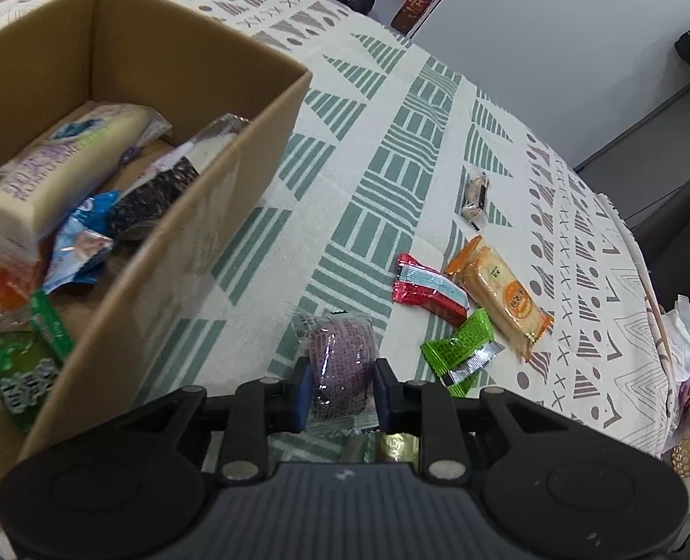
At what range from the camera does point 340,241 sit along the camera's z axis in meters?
0.22

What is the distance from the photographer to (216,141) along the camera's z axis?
0.477 ft

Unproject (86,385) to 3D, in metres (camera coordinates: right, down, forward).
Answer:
(-0.062, 0.025, 0.065)

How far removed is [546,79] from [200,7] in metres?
1.34

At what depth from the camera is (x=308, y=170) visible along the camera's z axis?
23.7 centimetres

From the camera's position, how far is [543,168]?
0.41 meters

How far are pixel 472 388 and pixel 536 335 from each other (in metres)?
0.07

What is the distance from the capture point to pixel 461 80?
1.362 feet

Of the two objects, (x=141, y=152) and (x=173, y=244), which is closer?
(x=173, y=244)

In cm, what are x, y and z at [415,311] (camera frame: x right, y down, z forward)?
(4.6, 2.0, 22.7)

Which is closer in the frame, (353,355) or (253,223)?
(353,355)

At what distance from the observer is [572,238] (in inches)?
14.68

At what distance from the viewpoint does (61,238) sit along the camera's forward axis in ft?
0.38

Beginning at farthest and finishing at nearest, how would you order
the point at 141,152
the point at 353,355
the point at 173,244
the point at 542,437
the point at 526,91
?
the point at 526,91, the point at 141,152, the point at 353,355, the point at 173,244, the point at 542,437

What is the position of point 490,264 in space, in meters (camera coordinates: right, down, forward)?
(0.109, -0.012, 0.251)

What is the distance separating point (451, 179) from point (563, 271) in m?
0.17

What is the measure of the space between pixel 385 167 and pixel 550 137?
1.43 m

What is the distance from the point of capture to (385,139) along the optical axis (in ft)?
0.96

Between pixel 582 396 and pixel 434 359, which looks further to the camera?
pixel 582 396

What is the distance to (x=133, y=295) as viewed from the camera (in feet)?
0.25

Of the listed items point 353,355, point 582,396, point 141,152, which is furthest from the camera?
point 582,396

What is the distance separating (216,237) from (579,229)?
1.448ft

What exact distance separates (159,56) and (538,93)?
1486 mm
